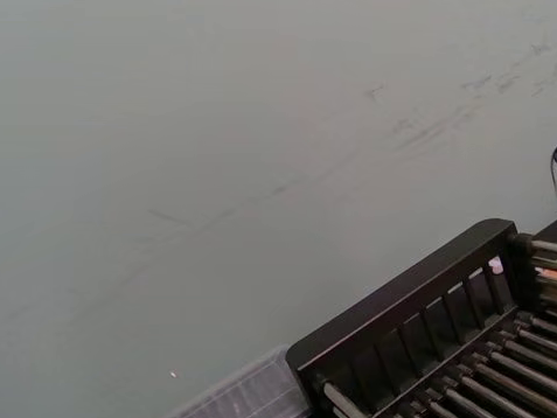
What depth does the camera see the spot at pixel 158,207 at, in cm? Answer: About 43.8 cm
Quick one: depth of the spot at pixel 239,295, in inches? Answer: About 19.2 in
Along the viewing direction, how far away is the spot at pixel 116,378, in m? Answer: About 0.473 m
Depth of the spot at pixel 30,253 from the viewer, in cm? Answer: About 42.0 cm
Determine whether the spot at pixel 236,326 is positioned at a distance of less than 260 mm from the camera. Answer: No
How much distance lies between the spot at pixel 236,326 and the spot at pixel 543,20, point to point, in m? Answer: About 0.495 m
